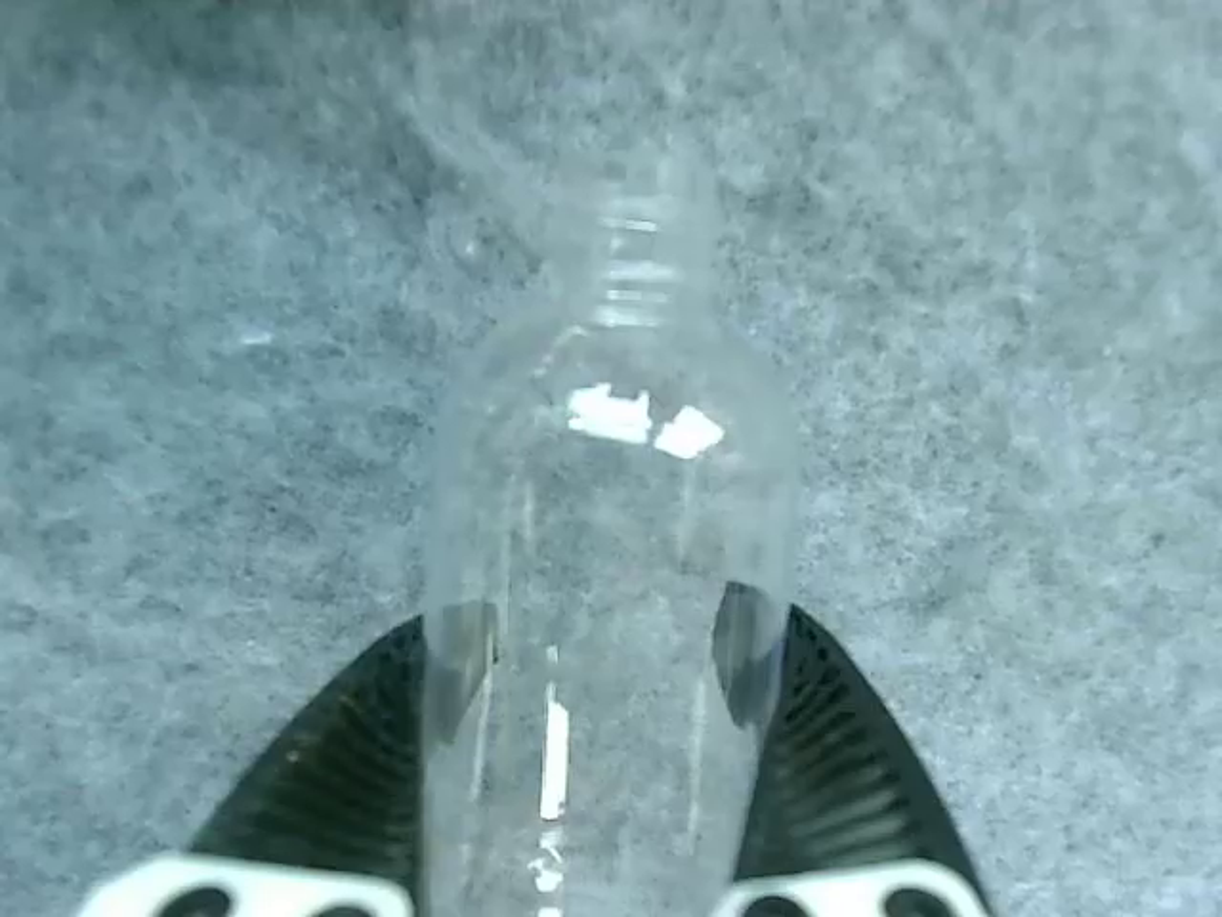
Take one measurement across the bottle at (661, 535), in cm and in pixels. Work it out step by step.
Actual size ≈ 5.8 cm
Edges: (433, 527), (790, 540)
Size in pixels = √((790 - 433)² + (540 - 527)²) = 357 px
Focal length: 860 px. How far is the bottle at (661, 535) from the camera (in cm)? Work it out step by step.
Distance from the camera = focal length × actual size / size in pixels = 860 × 5.8 / 357 = 14.0 cm
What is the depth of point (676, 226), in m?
0.134
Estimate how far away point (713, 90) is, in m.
0.132
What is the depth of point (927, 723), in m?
0.151
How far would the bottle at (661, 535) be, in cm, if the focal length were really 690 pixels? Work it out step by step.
Distance from the camera = focal length × actual size / size in pixels = 690 × 5.8 / 357 = 11.2 cm
